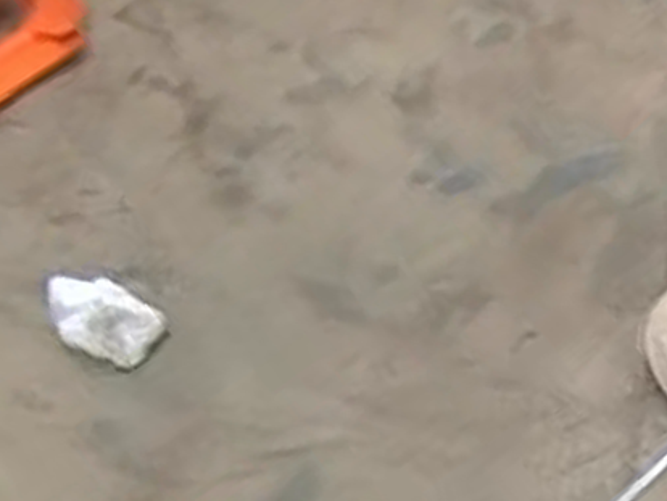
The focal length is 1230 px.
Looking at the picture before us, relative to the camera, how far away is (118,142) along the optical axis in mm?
1020

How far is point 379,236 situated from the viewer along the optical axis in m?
0.968

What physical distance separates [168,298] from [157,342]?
0.042 meters

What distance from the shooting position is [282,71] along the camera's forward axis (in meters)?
1.053

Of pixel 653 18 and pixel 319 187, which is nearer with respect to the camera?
pixel 319 187

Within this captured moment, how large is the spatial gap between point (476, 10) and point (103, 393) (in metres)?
0.469

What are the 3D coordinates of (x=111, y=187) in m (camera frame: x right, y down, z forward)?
(-0.178, -0.051, 0.996)

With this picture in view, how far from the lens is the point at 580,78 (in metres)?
1.057

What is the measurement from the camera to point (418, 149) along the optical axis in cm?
101.0

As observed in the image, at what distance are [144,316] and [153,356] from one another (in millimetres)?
32

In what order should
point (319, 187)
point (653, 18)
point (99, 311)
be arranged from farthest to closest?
point (653, 18)
point (319, 187)
point (99, 311)

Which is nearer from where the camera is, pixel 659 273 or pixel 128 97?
pixel 659 273

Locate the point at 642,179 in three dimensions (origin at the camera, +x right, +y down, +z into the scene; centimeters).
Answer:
(25.2, -5.8, 99.6)

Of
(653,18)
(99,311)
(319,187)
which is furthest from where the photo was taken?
(653,18)

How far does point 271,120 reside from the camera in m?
1.026

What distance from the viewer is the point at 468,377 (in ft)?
2.954

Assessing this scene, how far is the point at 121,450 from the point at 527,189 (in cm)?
37.9

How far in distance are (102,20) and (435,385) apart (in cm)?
45.4

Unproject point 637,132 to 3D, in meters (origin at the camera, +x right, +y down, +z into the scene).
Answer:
(0.255, -0.099, 1.024)

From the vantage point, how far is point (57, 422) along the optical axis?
88.9 cm

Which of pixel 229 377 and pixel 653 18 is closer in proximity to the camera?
pixel 229 377

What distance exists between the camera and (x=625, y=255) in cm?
95.9

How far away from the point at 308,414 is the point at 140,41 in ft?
1.274
